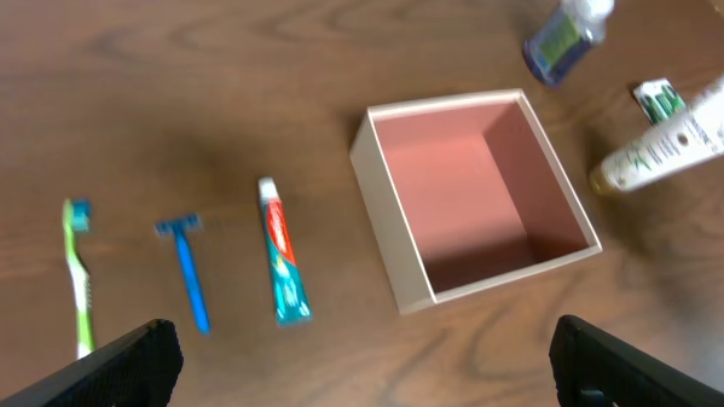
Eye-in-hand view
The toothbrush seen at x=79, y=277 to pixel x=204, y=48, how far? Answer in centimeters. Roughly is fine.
30
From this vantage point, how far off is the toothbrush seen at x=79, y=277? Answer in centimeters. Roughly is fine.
36
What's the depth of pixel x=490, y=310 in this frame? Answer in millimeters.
434
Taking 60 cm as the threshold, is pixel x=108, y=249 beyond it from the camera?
No
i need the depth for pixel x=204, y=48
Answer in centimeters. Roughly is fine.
48
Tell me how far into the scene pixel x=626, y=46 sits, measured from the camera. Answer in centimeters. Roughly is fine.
67
